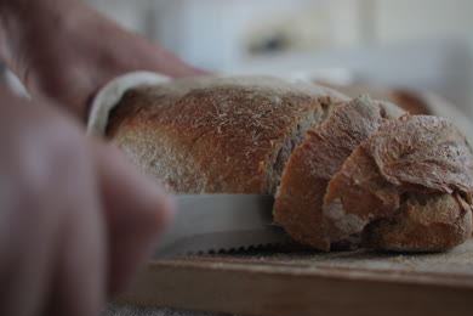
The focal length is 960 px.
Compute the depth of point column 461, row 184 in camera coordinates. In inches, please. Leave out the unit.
23.9
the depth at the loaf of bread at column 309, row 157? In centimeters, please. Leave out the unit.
58.4
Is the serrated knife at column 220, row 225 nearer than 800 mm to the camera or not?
yes
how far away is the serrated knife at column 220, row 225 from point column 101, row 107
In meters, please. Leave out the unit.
0.231
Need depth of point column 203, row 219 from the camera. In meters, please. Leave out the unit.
0.539
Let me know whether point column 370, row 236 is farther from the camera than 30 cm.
yes
